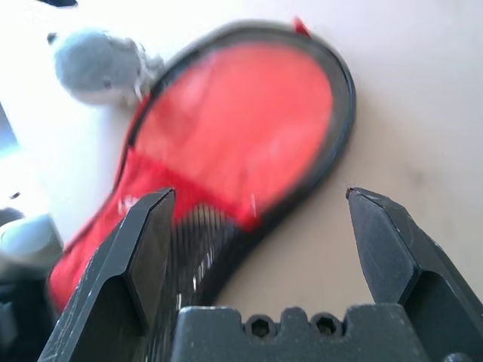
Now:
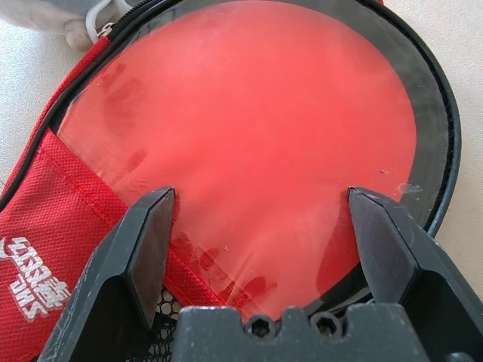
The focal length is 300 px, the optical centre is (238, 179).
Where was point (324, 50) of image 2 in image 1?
[273, 78]
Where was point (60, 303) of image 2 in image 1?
hidden
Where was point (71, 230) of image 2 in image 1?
hidden
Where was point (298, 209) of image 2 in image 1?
[270, 164]
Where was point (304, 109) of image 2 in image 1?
[266, 113]
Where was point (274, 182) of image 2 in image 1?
[255, 154]
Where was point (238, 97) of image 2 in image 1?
[228, 117]
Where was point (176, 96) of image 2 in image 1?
[194, 126]
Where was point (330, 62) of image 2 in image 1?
[278, 84]
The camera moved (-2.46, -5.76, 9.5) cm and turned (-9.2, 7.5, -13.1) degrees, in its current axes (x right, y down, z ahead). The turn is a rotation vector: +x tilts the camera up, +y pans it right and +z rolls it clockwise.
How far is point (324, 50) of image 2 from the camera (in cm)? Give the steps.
Match in image 1: (273, 78)
Lens distortion: small
Without the rotation = (273, 78) rotated by (9.2, -7.5, 13.1) degrees = (264, 30)
Shift in x = 264 − 324 = -60 px
Pixels from centre = 264 − 238 = 26 px
Depth = (focal length × move right − pixels from centre × move ahead) ÷ shift = (300 × (-2.46) − 26 × 9.5) ÷ (-60) = (-738 − 247) ÷ (-60) = -985 ÷ (-60) = 16.4 cm
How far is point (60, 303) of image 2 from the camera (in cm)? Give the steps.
Match in image 1: hidden, so can't triangulate
Depth ≈ 11.0 cm
